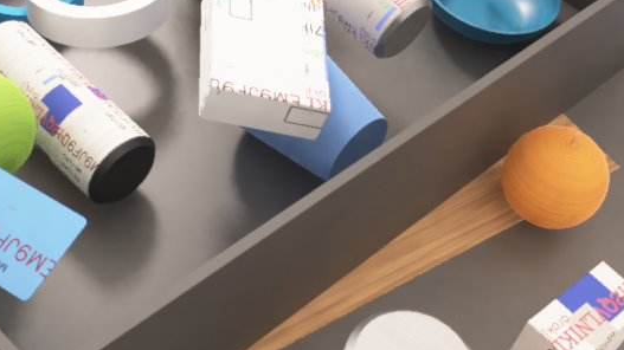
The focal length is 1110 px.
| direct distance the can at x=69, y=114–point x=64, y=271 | 96 mm. |
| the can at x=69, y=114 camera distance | 676 mm. |
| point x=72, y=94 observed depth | 684 mm. |
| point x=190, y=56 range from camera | 803 mm. |
